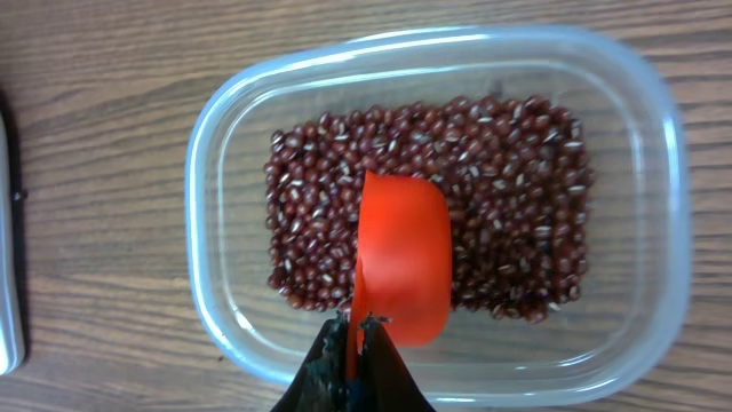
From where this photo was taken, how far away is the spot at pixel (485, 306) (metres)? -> ~0.160 m.
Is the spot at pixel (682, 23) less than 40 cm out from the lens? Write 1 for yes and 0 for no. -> 1
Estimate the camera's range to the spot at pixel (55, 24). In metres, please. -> ~0.239 m.
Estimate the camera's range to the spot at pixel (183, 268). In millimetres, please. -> ~220 mm.
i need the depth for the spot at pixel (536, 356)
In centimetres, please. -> ~17.8 cm.
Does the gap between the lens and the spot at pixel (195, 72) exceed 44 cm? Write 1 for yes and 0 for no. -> 0
